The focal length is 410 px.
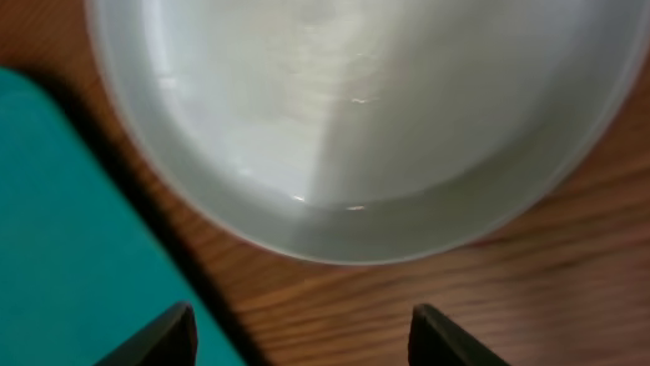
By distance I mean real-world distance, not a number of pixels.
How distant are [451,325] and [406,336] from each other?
129 millimetres

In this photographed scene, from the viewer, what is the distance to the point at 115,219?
224mm

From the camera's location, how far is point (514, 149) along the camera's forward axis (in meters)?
0.16

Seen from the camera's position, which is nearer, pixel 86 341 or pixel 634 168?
pixel 634 168

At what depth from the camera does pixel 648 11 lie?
0.435 ft

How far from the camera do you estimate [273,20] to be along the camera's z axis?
16.3 centimetres

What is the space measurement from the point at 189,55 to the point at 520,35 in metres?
0.13

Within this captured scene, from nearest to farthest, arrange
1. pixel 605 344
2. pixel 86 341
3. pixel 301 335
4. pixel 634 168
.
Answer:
pixel 634 168, pixel 605 344, pixel 301 335, pixel 86 341

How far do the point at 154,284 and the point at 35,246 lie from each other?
0.09m

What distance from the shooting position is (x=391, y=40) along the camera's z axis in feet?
0.51

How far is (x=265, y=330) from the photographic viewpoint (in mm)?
223

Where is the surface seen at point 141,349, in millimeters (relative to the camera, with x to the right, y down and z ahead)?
(-31, 28, 67)

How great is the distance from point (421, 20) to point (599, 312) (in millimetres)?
139

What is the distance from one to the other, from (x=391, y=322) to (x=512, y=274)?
0.198ft

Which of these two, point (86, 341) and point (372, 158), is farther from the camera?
point (86, 341)

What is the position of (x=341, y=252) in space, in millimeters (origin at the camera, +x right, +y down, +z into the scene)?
(7, 30, 174)

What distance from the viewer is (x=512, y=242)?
0.17 metres

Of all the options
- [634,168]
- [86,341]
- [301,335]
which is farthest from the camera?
[86,341]

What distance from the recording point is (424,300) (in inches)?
7.55

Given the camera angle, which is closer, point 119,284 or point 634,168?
point 634,168

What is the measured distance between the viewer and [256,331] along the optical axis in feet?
0.74

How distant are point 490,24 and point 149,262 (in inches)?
8.18

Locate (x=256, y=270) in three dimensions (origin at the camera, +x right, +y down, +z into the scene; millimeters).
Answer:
(-36, 45, 210)
